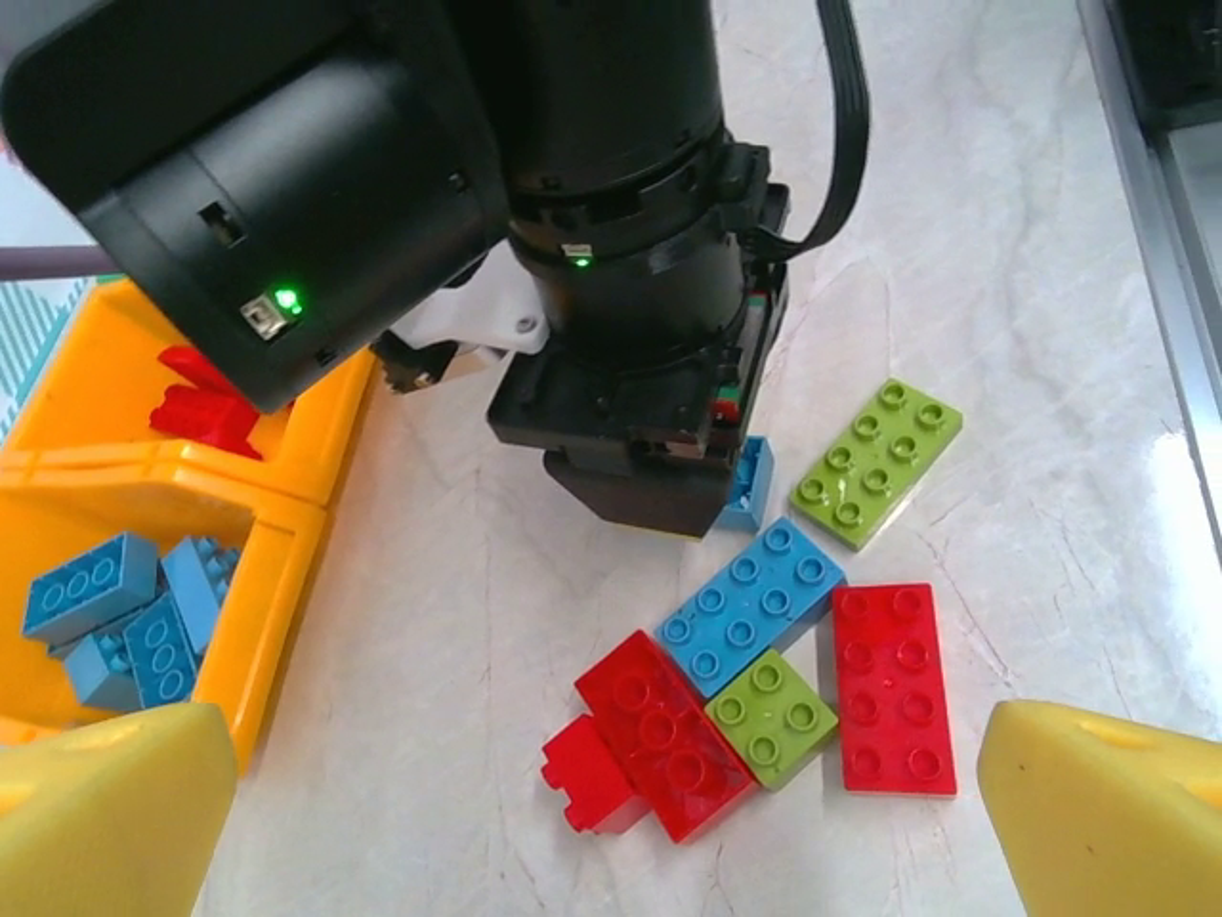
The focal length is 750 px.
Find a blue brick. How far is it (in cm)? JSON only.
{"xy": [774, 591], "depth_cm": 25.9}
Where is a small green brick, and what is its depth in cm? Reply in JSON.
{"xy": [902, 430], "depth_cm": 27.9}
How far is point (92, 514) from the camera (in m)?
0.385
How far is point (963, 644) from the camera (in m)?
0.247
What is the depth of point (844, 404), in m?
0.303
